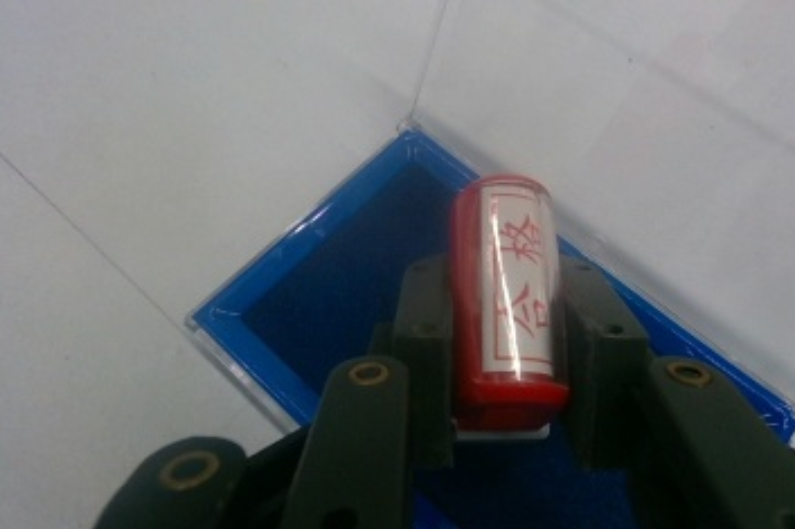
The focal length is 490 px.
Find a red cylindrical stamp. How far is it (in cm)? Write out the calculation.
Pixel: (505, 275)
Edges: (454, 304), (562, 301)
Span in pixels = sqrt((562 - 454)**2 + (304 - 301)**2) = 108 px
Physical span ~ 1.9 cm
Distance from the camera = focal length * physical span / span in pixels = 490 * 1.9 / 108 = 8.6 cm
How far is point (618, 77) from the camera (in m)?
0.186
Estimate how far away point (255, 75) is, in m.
0.176
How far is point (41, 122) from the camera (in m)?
0.162
